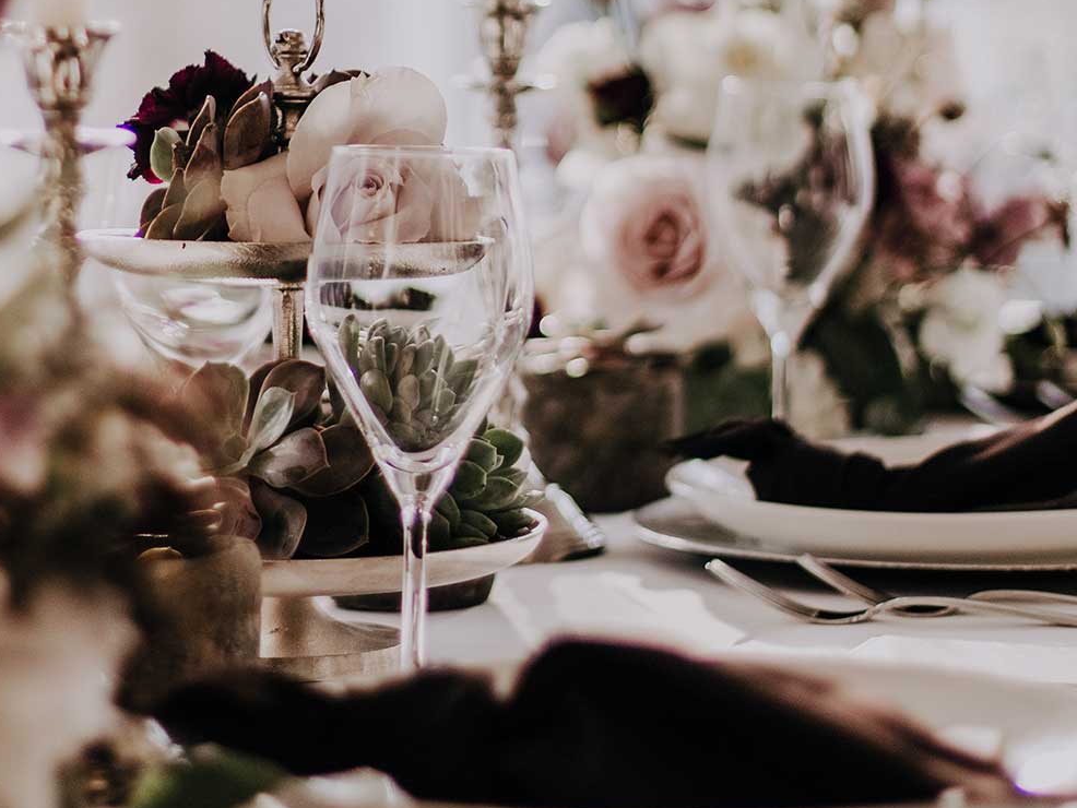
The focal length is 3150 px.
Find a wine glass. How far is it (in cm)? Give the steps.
Location: (417, 316)
Endpoints: (413, 669), (422, 147)
Apparent size = √((422 - 413)² + (669 - 147)²) = 522 px
True size ≈ 17.0 cm
Distance = focal length · true size / apparent size = 3150 · 17.0 / 522 = 102.6 cm
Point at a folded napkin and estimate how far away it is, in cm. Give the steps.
Location: (596, 737)
Endpoints: (160, 713), (1003, 772)
Apparent size = √((1003 - 160)² + (772 - 713)²) = 845 px
True size ≈ 23.4 cm
Distance = focal length · true size / apparent size = 3150 · 23.4 / 845 = 87.2 cm
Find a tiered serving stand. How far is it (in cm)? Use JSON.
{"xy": [285, 278], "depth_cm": 118.9}
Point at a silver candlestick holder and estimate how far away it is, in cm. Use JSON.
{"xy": [506, 131], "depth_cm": 152.9}
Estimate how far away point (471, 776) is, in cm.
86.9
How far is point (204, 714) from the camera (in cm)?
88.3
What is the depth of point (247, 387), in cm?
118.7
